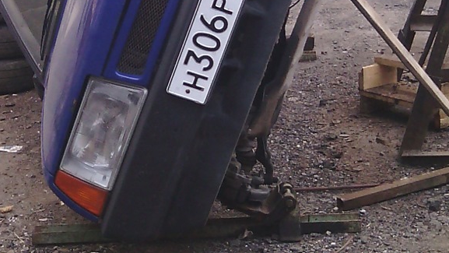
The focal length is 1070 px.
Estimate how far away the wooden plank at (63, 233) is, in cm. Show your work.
Endpoints: (31, 239), (101, 232)
Real size ≈ 27.8 cm
Size in pixels = sqrt((101 - 31)^2 + (239 - 232)^2) = 70 px
Distance from the camera = focal length * real size / size in pixels = 1070 * 27.8 / 70 = 424.9 cm
